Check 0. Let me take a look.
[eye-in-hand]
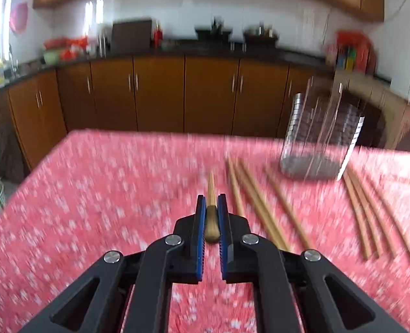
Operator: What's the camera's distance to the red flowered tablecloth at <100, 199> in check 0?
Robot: 0.27 m
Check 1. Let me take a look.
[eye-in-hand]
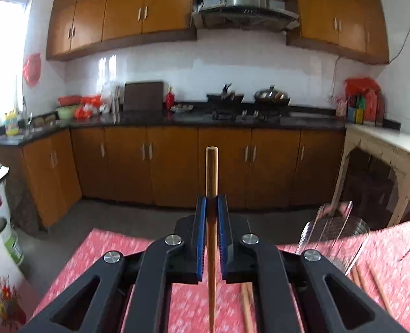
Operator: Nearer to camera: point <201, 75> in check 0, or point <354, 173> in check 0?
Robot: point <354, 173> in check 0
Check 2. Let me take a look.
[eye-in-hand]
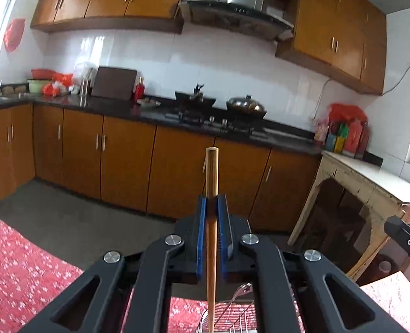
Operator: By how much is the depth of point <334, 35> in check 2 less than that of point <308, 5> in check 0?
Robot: 0.17 m
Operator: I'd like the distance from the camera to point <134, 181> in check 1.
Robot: 1.56 m
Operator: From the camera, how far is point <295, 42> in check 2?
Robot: 1.17 m
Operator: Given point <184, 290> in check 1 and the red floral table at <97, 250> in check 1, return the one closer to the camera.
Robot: point <184, 290> in check 1
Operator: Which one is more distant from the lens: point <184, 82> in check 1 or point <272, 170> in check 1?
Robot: point <184, 82> in check 1
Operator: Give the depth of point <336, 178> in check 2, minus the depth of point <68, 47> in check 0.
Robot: -0.33 m
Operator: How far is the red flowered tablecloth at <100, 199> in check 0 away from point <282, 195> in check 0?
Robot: 0.28 m
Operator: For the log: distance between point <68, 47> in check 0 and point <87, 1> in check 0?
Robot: 0.57 m
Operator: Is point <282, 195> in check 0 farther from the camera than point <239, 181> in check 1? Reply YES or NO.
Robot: NO
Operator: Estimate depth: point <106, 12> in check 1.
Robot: 1.22 m
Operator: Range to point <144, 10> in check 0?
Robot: 1.40 m
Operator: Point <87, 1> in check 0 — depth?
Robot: 1.26 m
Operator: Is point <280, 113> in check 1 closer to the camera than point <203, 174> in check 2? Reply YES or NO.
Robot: NO
